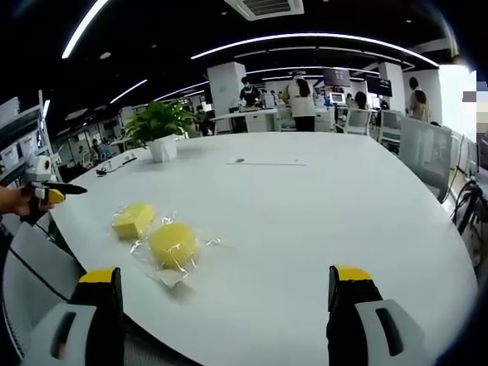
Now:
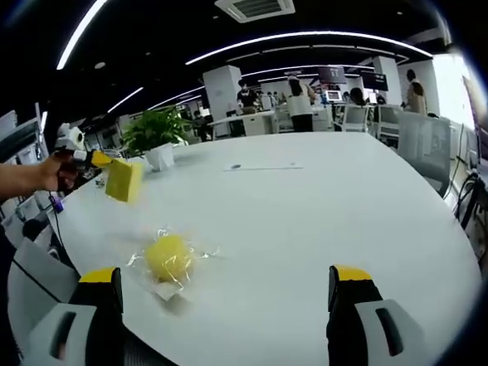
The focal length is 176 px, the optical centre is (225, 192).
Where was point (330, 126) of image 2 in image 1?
[332, 128]
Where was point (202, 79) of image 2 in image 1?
[207, 74]
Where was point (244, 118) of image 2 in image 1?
[246, 115]
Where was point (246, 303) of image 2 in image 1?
[252, 291]
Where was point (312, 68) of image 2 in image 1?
[317, 69]
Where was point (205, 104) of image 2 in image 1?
[208, 100]
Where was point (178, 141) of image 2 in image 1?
[181, 133]
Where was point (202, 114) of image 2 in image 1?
[205, 109]
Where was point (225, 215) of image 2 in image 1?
[229, 206]
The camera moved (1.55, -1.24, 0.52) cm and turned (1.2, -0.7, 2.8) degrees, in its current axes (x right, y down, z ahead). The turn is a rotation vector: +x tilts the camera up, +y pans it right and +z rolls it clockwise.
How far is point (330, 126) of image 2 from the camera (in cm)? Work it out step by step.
Match in image 1: (332, 128)
Lens distortion: too large to triangulate
Estimated depth ≈ 276.5 cm
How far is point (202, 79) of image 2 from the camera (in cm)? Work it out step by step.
Match in image 1: (207, 74)
Lens distortion: too large to triangulate
Estimated depth ≈ 477.8 cm
